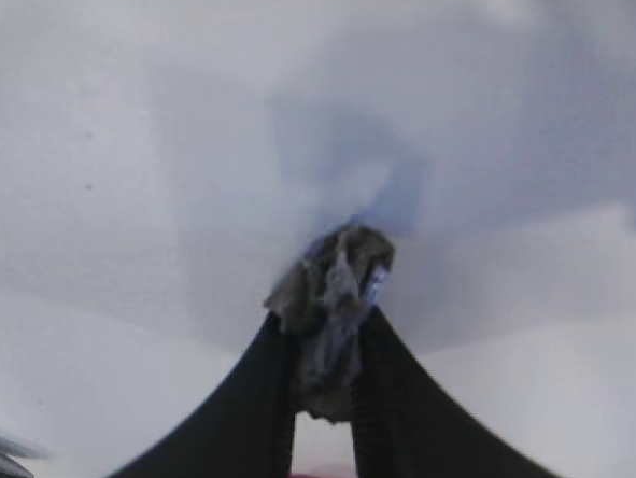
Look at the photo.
1. Depth to the crumpled paper ball at x=334, y=296, please. Measure in inches.
4.0
2. Camera-to-pixel x=551, y=78 range? Measure in inches.
3.3
3. From where the camera stands, is pixel x=500, y=392 or pixel x=284, y=413 closer?
pixel x=284, y=413
4. How far apart are pixel x=37, y=233 and the crumpled paper ball at x=334, y=296 in real space, point to point? Measure in inches.
2.5
5. Pixel x=551, y=78 is how far from pixel x=142, y=24? Measure in inches.
2.6
6. What's the depth of pixel x=37, y=233 in this frame? Measure in inches.
4.3
